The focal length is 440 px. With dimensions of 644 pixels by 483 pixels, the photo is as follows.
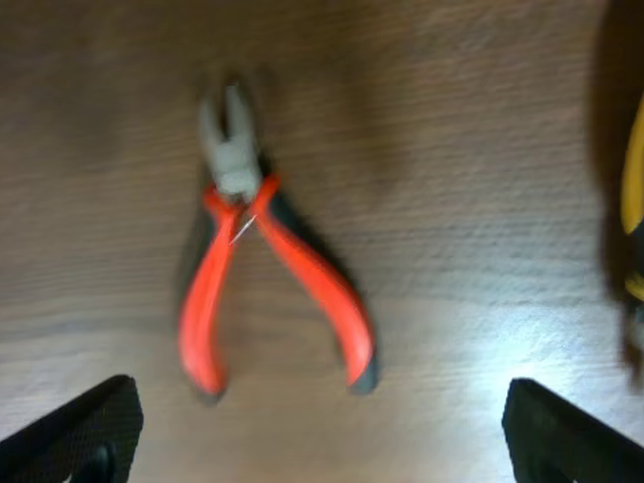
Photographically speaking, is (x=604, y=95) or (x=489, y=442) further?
(x=489, y=442)

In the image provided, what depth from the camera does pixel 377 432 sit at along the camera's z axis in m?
0.17

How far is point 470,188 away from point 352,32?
59 mm

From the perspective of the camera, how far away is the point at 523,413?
0.284 ft

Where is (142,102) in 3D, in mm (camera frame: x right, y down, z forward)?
(-56, -44, 136)

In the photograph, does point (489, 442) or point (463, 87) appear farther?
point (489, 442)

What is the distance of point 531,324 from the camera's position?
5.93 inches

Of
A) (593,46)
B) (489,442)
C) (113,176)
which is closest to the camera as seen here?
(593,46)

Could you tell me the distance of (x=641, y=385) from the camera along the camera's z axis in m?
0.15

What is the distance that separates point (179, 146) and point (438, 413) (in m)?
0.14

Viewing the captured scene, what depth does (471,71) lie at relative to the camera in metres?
0.12

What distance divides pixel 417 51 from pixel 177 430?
0.559 ft

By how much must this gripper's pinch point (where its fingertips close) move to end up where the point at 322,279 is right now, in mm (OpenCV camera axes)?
(1, -22, 44)

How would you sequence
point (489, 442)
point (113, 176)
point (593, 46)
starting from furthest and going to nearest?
point (489, 442) → point (113, 176) → point (593, 46)

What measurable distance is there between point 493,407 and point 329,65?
0.14 m

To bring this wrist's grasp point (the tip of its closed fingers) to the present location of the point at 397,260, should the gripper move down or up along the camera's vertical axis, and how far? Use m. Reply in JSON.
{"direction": "up", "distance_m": 0.028}

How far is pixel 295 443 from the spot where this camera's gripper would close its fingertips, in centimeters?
9.8

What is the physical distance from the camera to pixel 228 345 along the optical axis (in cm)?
16.5

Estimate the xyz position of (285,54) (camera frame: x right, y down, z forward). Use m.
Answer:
(-0.011, -0.055, 0.127)

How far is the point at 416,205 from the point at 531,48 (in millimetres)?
54

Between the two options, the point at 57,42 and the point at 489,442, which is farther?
the point at 489,442

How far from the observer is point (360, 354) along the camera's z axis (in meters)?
0.15

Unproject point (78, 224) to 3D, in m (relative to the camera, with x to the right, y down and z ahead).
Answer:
(-0.086, -0.006, 0.153)

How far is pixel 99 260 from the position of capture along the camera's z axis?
0.516 feet

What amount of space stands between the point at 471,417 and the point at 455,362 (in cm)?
2.6

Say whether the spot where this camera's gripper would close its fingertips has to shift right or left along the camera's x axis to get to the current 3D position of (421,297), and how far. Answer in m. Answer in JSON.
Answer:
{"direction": "right", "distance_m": 0.035}

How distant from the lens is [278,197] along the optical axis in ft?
0.45
